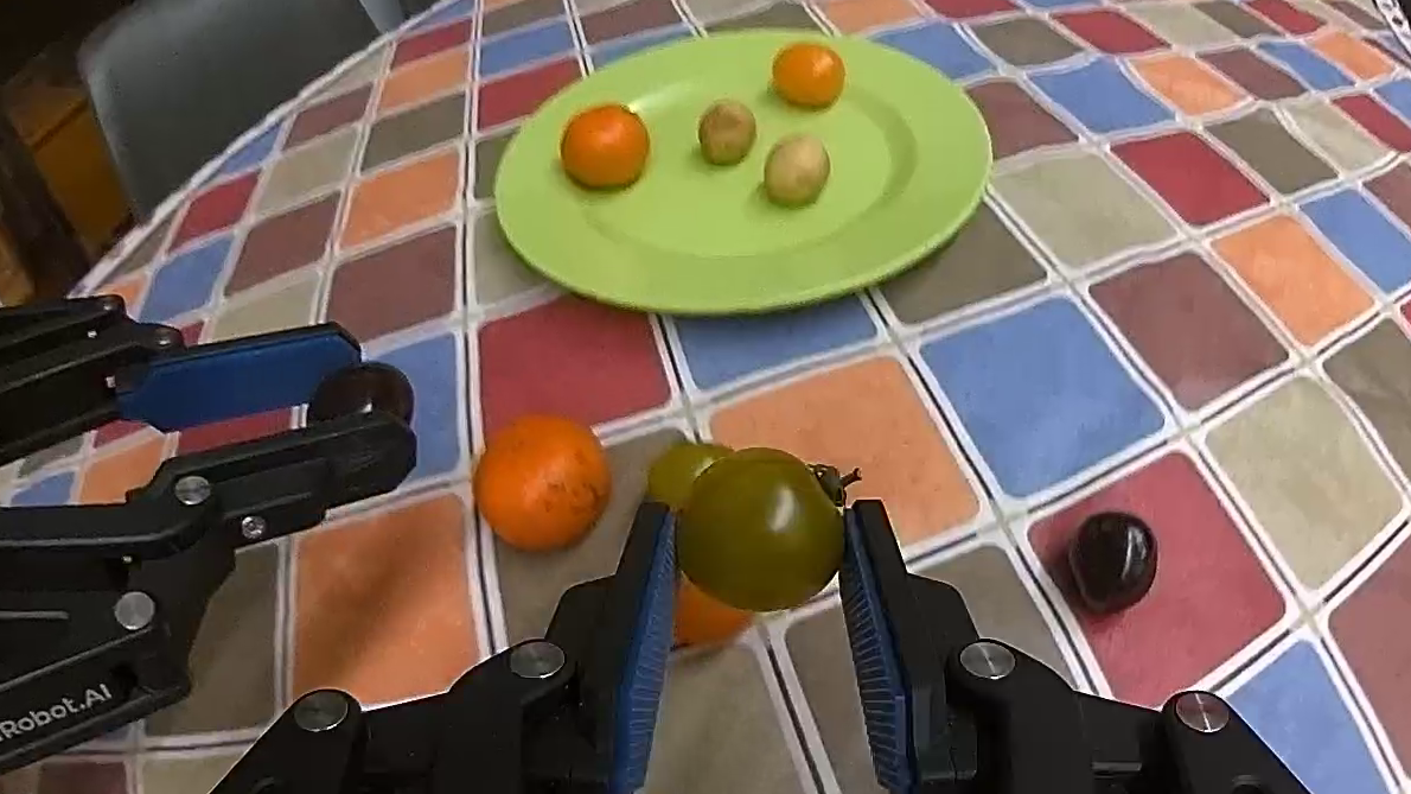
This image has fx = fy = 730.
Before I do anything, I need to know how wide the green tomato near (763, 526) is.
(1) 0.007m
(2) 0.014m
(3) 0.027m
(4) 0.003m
3
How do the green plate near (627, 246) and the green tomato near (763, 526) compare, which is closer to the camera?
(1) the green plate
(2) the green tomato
2
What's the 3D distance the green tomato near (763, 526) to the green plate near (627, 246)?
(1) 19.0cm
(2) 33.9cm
1
